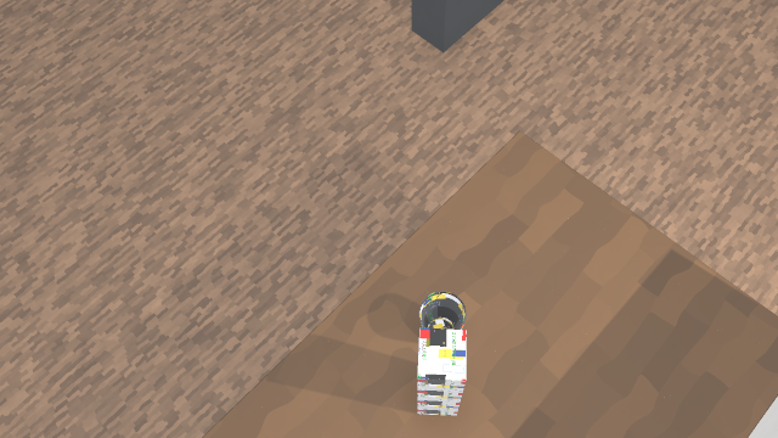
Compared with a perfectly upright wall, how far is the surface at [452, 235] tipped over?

Roughly 90 degrees.

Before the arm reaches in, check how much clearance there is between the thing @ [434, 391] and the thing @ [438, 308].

Roughly 33 mm.

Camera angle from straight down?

Roughly 27 degrees.

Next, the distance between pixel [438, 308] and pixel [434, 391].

Roughly 207 mm.

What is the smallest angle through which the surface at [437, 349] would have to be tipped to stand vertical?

Roughly 90 degrees.

